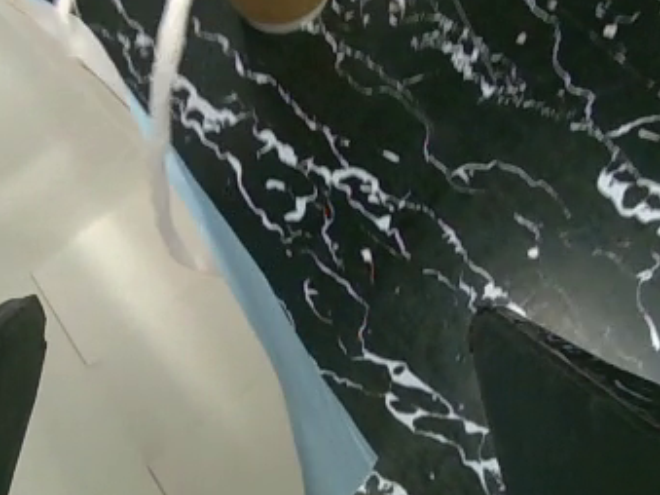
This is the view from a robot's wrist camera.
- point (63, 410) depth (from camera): 0.43 m
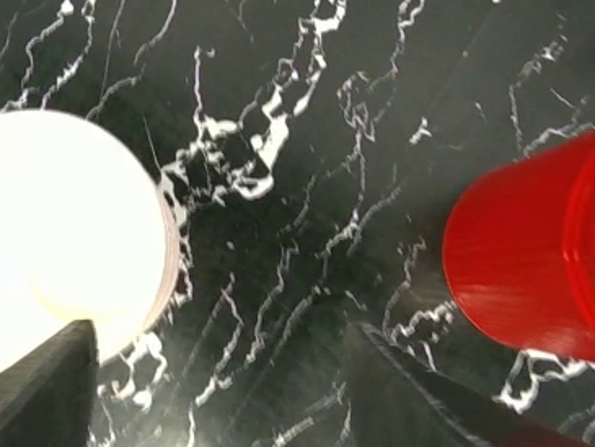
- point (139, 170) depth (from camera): 0.20 m
